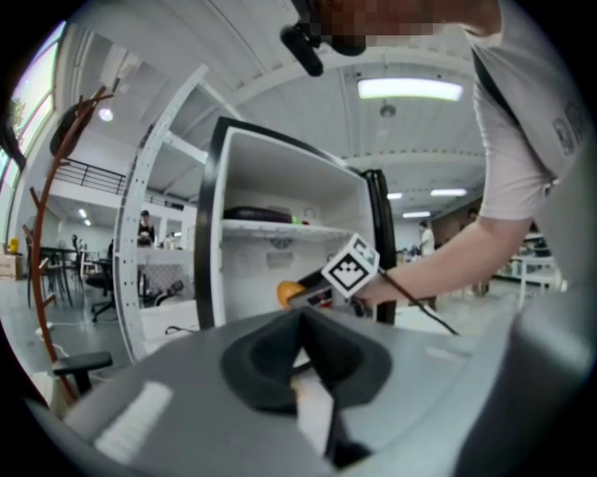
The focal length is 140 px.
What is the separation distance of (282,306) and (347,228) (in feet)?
1.042

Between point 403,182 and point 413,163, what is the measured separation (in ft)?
3.609

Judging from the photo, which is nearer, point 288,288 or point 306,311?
point 306,311

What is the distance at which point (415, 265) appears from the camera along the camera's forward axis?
0.674 feet

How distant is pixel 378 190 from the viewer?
36.3cm

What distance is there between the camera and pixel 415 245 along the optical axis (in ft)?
15.079

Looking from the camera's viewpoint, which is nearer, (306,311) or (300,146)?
(306,311)

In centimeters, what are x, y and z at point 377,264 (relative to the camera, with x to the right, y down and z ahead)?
(13.5, 4.5, 22.7)

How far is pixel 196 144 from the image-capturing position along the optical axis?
2.634 ft

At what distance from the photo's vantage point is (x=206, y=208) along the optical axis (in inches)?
6.45

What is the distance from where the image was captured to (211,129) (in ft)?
2.327

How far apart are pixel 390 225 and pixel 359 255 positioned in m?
0.207

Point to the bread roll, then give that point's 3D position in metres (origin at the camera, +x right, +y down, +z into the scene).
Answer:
(288,293), at (-0.026, 0.124, 0.306)

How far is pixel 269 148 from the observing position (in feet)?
0.794

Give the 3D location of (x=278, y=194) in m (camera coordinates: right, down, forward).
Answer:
(-0.070, -0.143, 0.437)

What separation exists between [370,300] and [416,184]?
4.662 metres

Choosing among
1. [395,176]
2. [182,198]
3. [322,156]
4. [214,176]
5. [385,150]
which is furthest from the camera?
[395,176]

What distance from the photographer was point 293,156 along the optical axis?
0.882ft
